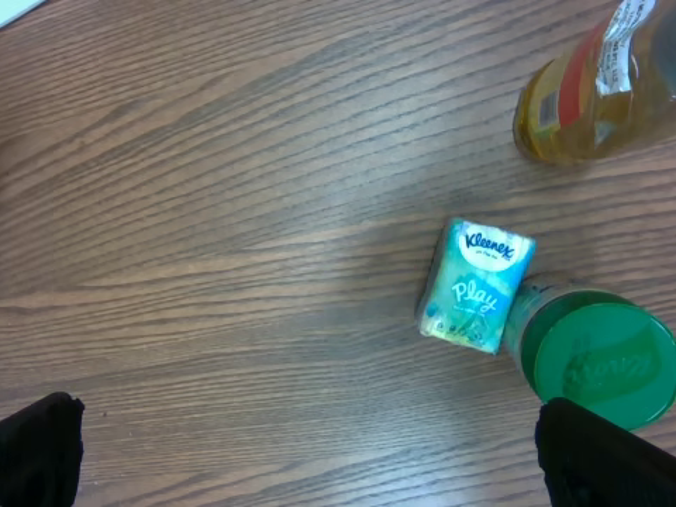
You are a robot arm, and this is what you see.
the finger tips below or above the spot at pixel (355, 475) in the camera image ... Above
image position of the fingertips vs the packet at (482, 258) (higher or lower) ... Lower
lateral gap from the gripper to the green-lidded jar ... Right by 5.1 inches
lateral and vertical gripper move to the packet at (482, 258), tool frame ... Right by 3.7 inches and down by 1.7 inches
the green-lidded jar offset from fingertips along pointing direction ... 4.1 inches
